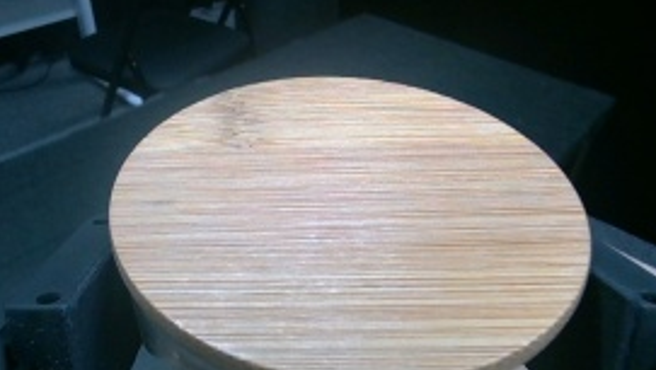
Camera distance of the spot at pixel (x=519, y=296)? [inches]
The camera is 2.7in from the spot at pixel (x=519, y=296).
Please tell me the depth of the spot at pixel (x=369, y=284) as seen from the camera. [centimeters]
Its depth is about 6.8cm.
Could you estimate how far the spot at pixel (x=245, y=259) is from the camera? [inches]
About 2.7in.
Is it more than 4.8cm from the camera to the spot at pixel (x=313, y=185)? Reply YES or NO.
YES.
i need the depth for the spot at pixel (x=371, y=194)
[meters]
Approximately 0.081m.
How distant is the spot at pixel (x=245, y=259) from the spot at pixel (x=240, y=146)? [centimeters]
approx 2.5cm
